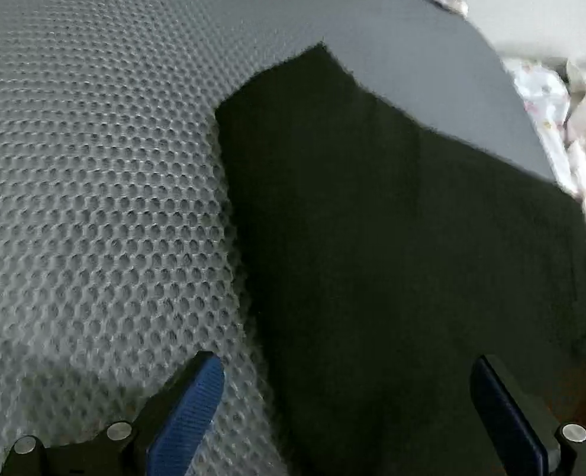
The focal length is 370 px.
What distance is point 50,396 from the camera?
0.09 meters

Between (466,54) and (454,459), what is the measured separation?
1.572 feet

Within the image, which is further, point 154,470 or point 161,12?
point 161,12

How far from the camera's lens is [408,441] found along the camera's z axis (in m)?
0.13

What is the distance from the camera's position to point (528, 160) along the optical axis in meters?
0.40

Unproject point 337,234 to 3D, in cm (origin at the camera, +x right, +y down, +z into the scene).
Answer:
(1.8, -0.1, 15.2)

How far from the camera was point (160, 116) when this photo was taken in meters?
0.14

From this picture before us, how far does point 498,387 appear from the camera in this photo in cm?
8.4

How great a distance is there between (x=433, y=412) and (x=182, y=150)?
15.7 centimetres

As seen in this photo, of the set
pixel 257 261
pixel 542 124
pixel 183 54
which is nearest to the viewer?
pixel 257 261

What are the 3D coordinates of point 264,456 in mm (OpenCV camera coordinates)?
(-13, 80, 117)

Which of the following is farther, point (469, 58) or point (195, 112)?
point (469, 58)

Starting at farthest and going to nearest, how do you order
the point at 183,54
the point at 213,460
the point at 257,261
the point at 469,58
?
the point at 469,58
the point at 183,54
the point at 257,261
the point at 213,460

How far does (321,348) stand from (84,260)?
0.303ft

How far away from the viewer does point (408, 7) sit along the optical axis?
0.36m

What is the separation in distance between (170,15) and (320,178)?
0.416 feet

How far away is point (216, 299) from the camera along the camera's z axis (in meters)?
0.13

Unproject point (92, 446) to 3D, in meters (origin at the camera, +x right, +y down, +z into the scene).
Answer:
(-0.049, 0.047, 0.066)

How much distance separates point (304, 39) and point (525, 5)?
0.73m

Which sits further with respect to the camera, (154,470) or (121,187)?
(121,187)

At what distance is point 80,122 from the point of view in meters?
0.12

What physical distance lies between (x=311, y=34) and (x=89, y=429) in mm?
252

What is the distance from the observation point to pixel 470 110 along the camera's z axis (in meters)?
0.33
